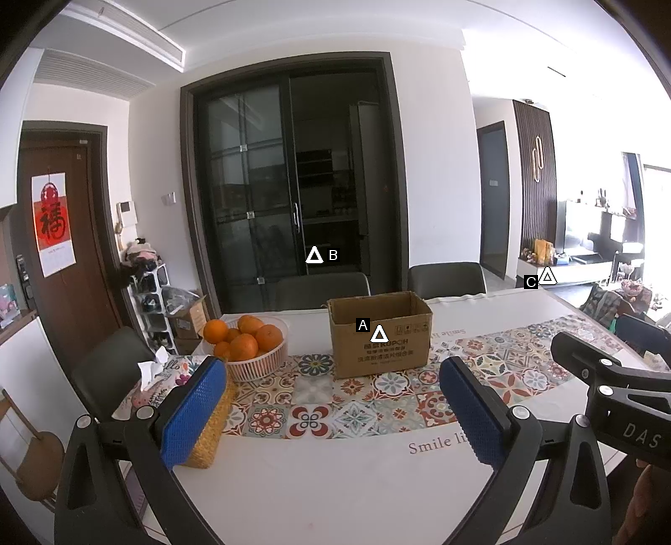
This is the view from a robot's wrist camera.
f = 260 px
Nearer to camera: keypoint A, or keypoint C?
Keypoint A, it seems.

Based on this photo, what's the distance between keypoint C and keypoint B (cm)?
That's roughly 267 cm.

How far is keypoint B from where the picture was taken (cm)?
Roughly 270 cm.

